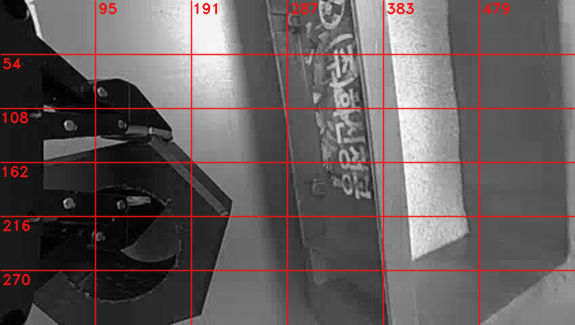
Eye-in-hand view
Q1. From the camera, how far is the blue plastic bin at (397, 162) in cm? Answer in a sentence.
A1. The depth of the blue plastic bin at (397, 162) is 16.0 centimeters.

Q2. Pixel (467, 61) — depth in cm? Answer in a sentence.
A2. From the viewpoint of this photo, pixel (467, 61) is 30.6 centimeters away.

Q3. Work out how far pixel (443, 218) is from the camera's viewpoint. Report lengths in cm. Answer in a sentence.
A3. From the viewpoint of this photo, pixel (443, 218) is 32.1 centimeters away.

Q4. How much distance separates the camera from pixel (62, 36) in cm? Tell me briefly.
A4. In camera coordinates, pixel (62, 36) has a depth of 17.6 centimeters.

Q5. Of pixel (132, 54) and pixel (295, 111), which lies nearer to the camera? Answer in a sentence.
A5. Of pixel (132, 54) and pixel (295, 111), the shallower in depth is pixel (132, 54).

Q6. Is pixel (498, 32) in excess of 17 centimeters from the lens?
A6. yes

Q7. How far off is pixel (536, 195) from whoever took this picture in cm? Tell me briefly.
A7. The picture puts pixel (536, 195) at a depth of 27.6 centimeters.

